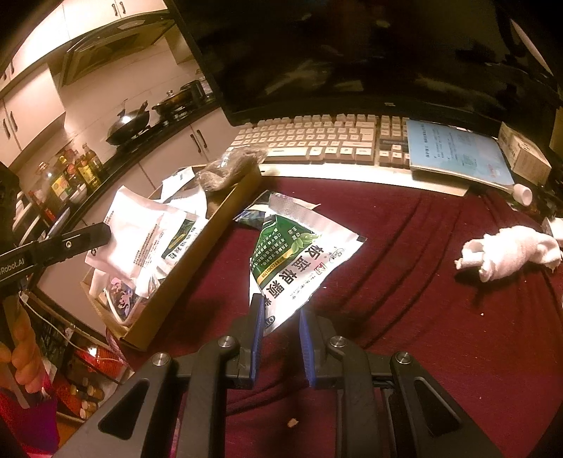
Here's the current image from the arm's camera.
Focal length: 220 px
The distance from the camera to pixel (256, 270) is 0.124 m.
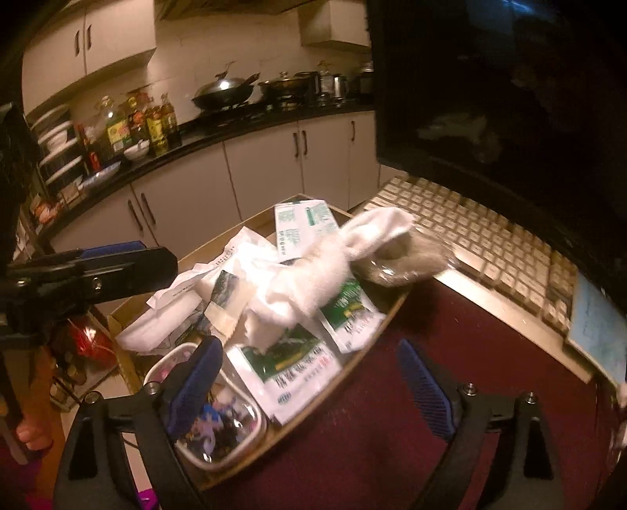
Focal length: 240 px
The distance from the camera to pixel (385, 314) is 0.222 m.
